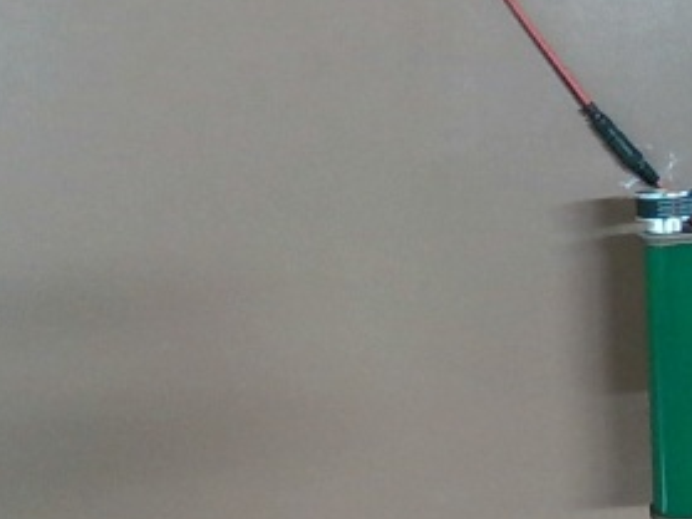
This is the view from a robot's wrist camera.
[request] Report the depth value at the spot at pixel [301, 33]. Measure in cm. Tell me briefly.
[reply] Looking through the camera, the spot at pixel [301, 33] is about 54.9 cm away.
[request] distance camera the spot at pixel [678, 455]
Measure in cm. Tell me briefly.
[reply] The spot at pixel [678, 455] has a depth from the camera of 51.0 cm.
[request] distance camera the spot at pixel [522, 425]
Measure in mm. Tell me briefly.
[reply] From the lens, the spot at pixel [522, 425] is about 581 mm away.
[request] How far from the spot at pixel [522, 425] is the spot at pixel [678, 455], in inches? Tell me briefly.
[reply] The spot at pixel [678, 455] and the spot at pixel [522, 425] are 4.0 in apart.
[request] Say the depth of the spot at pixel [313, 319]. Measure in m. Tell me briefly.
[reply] Seen from the camera, the spot at pixel [313, 319] lies at a depth of 0.576 m.
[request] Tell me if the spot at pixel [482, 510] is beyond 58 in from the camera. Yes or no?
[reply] no
